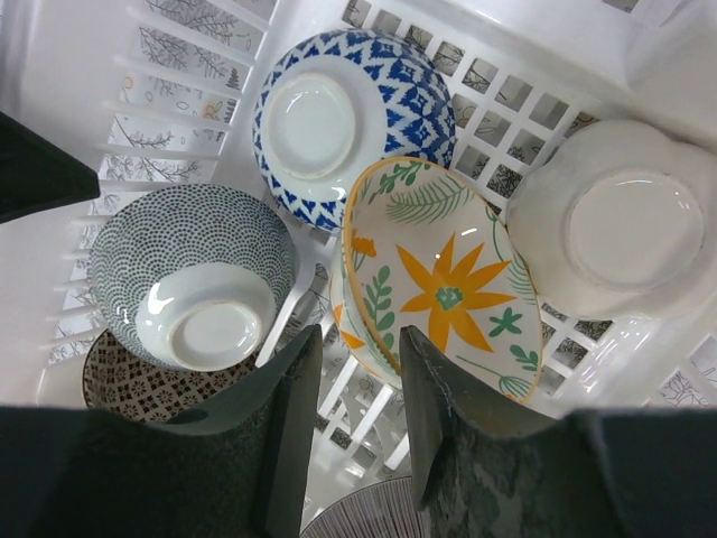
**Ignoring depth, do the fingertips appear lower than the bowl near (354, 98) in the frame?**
Yes.

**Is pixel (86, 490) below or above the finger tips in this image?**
Below.

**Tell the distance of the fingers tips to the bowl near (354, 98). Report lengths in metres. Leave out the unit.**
0.11

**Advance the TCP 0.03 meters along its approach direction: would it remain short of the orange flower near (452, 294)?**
Yes.

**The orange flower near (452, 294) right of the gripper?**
Yes.

